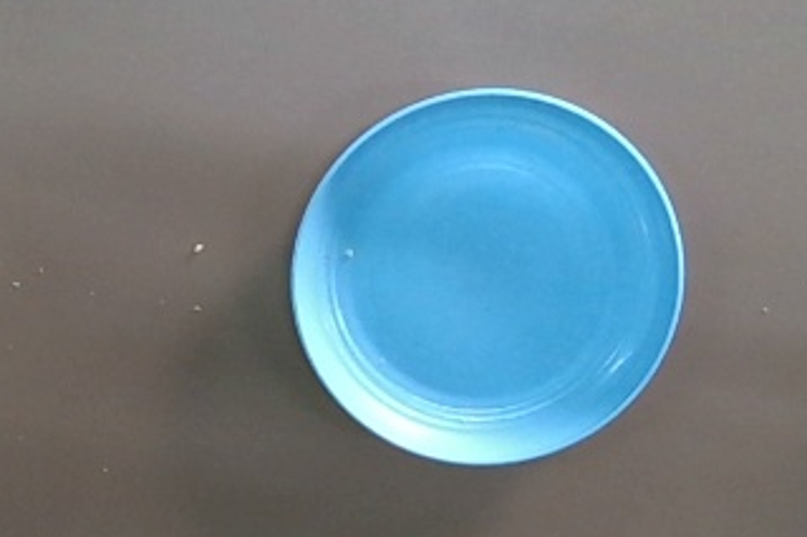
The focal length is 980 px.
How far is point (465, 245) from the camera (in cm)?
51.3
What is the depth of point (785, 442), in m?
0.54
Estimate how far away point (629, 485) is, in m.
0.55
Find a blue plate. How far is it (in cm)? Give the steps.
Position in the image: (487, 268)
Edge pixels: (293, 276), (682, 276)
Span in the image = 682 - 293 = 389 px
True span: about 19.6 cm
Depth = focal length * true span / span in the image = 980 * 19.6 / 389 = 49.4 cm
